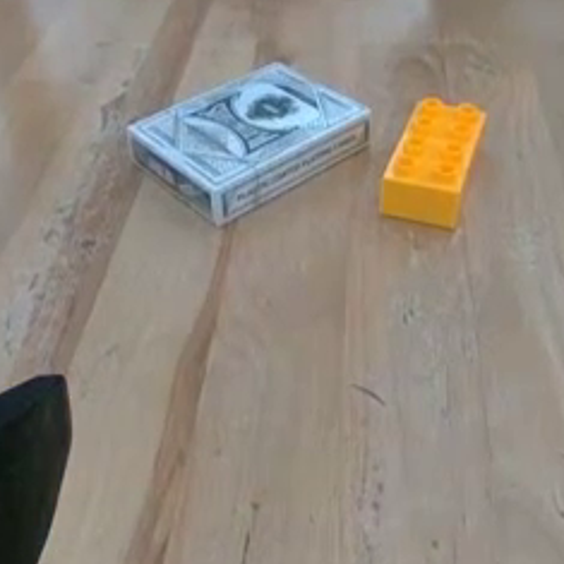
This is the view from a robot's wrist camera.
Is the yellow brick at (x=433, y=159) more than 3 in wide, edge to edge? no
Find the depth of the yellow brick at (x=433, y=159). roughly 32.2 cm
